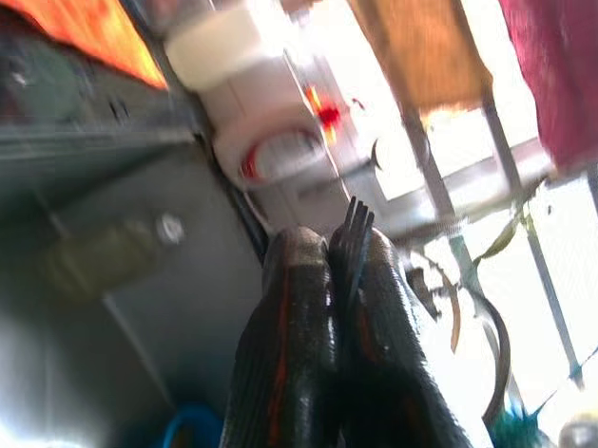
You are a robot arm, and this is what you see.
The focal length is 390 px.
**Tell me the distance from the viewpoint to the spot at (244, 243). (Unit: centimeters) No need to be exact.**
48 cm

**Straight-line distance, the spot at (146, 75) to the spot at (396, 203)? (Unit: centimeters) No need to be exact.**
35 cm

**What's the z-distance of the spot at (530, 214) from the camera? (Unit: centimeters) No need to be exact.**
51 cm

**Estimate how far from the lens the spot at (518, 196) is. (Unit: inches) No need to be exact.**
20 in

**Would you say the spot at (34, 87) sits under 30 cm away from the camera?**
yes

